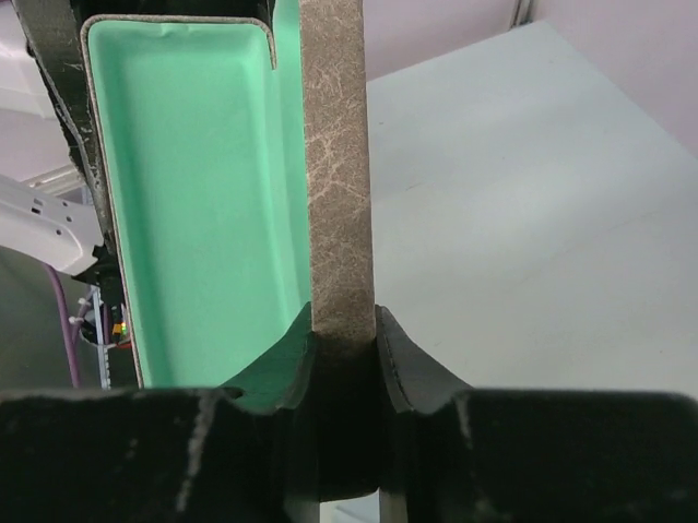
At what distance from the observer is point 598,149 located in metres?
0.631

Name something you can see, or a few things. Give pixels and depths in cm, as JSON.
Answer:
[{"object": "thin grey wall", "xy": [335, 162], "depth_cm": 10.9}]

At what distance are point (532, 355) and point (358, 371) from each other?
453mm

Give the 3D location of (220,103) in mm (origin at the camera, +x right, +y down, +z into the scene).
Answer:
(-53, -66, 177)

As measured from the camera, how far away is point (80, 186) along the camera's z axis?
71.0 cm

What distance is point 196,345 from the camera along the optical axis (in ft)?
0.573

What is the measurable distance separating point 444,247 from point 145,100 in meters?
0.464

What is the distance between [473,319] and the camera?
0.528 metres

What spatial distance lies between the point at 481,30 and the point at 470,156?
33.7 cm

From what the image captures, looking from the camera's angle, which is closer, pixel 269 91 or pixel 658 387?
pixel 269 91

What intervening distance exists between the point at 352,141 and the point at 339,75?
0.056ft

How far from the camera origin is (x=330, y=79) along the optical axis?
0.357 feet

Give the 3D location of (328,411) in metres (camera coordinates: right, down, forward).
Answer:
(-0.005, 0.037, 0.106)

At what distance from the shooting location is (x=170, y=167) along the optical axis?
0.172 m

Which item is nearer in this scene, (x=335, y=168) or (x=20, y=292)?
(x=335, y=168)

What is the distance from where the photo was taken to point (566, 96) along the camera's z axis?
68.8 centimetres

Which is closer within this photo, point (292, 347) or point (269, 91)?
point (292, 347)

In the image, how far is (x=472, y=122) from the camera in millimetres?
682
